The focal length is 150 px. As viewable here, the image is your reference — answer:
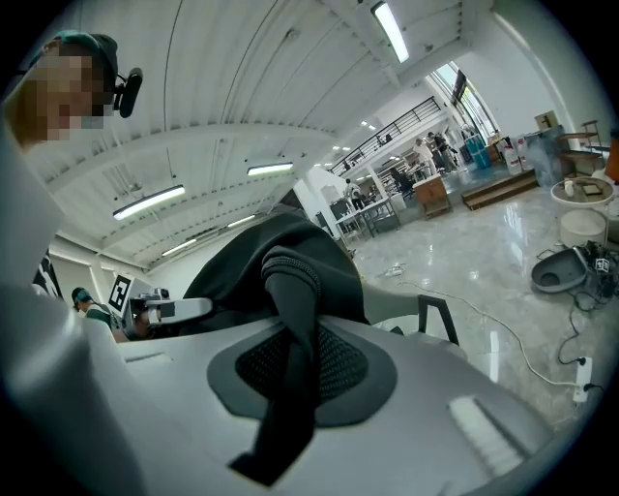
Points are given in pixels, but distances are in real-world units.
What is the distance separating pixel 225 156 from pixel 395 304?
9.949 ft

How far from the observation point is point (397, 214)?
318.0 cm

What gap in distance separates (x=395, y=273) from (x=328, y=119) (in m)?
3.237

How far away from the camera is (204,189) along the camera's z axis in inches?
107.11

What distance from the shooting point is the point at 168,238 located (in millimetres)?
3543

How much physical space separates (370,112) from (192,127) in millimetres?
3407

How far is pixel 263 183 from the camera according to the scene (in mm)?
3939

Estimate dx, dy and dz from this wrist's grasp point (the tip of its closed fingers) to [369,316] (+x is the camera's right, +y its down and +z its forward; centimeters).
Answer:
(30.3, 28.1, 49.8)

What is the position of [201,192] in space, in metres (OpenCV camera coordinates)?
(-2.277, -1.126, 2.742)

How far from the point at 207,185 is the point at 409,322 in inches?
150.97

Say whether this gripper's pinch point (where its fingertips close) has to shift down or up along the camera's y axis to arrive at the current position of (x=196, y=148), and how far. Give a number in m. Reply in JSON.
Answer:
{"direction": "up", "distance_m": 1.442}

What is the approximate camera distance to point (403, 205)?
3.106 meters

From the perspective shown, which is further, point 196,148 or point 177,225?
point 177,225

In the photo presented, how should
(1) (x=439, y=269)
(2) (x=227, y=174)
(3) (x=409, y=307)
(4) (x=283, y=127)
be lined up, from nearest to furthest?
1. (3) (x=409, y=307)
2. (1) (x=439, y=269)
3. (4) (x=283, y=127)
4. (2) (x=227, y=174)

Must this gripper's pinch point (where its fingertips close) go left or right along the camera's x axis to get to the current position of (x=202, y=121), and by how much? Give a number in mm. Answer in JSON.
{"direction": "left", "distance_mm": 1285}

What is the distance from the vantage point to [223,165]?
238.5 cm

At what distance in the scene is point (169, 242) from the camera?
148.58 inches

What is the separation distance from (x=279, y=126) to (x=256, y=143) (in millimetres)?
525

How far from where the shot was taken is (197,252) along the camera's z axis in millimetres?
5078

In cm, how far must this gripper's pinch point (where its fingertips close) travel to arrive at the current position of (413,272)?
188.8

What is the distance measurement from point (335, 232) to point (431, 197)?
2.755 meters

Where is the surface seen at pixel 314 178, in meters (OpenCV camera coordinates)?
(0.319, -2.216, 4.774)

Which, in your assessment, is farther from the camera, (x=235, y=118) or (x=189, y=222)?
(x=189, y=222)

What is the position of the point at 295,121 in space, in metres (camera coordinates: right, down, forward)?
(-0.183, -2.245, 2.248)

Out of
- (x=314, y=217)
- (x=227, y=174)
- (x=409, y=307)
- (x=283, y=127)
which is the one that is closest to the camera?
(x=409, y=307)

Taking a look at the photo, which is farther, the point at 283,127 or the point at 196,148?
the point at 283,127

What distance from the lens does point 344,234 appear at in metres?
4.412
